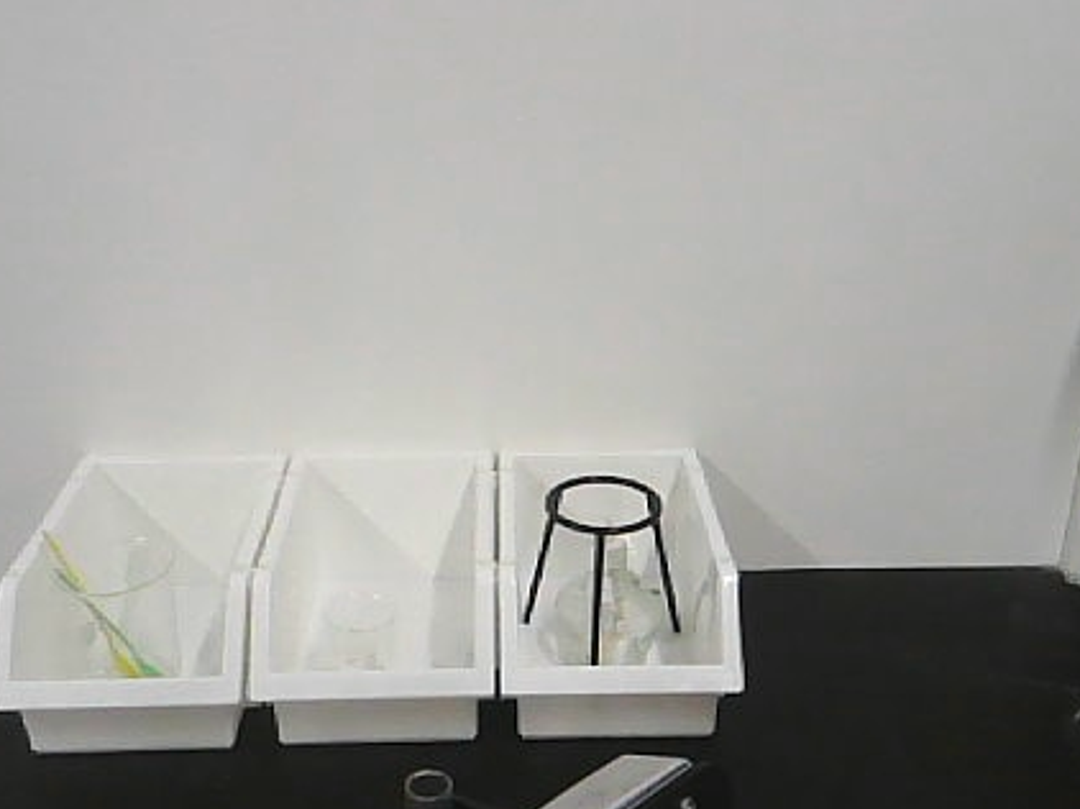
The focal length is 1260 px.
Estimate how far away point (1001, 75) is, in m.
0.886
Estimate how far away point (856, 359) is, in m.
0.957
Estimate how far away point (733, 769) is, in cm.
39.9
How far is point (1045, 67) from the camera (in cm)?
88.5
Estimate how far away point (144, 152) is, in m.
0.881
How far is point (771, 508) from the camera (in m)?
1.004
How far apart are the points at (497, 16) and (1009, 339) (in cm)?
45.4
